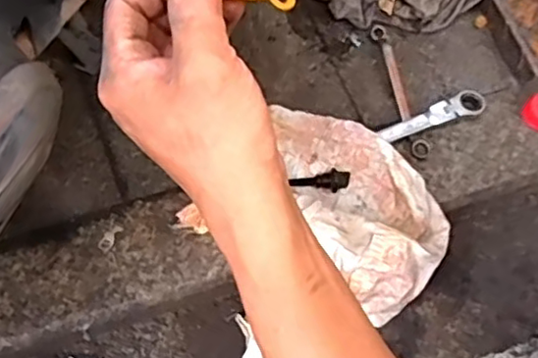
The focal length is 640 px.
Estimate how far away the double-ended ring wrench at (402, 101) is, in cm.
77.5
